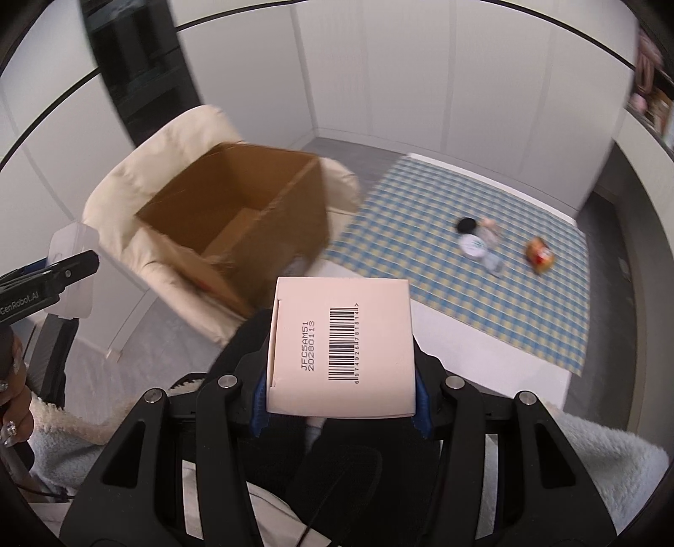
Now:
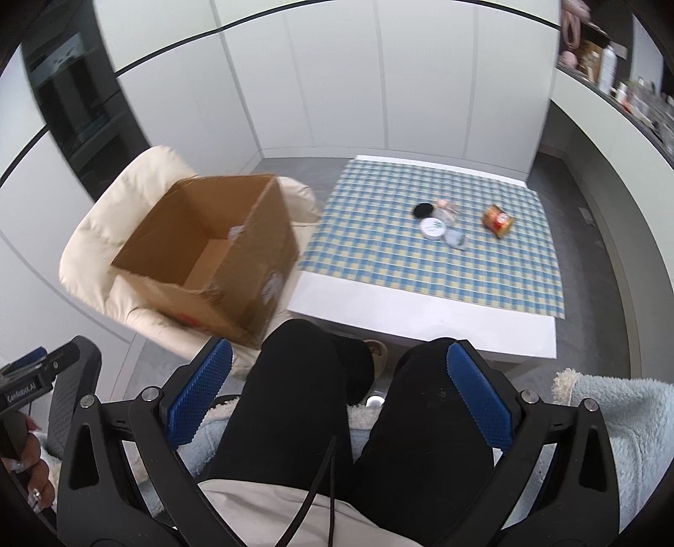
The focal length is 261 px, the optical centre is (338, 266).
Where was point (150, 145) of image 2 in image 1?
[201, 103]
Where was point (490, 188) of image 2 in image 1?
[539, 218]
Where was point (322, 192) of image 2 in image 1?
[368, 183]
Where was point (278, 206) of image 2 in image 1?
[316, 188]
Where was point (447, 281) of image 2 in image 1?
[473, 307]
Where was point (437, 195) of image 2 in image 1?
[485, 212]
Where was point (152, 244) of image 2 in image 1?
[181, 202]
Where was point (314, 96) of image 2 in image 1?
[378, 85]
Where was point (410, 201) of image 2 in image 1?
[456, 213]
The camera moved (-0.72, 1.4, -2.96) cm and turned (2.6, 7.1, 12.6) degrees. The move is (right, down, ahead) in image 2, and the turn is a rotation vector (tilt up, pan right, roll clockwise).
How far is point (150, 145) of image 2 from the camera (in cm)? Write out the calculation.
Same point in image 1: (201, 103)
Lens distortion: too large to triangulate
Depth ≈ 84.0 cm
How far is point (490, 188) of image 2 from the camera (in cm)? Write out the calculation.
Same point in image 1: (539, 218)
Lens distortion: too large to triangulate
Depth ≈ 61.0 cm
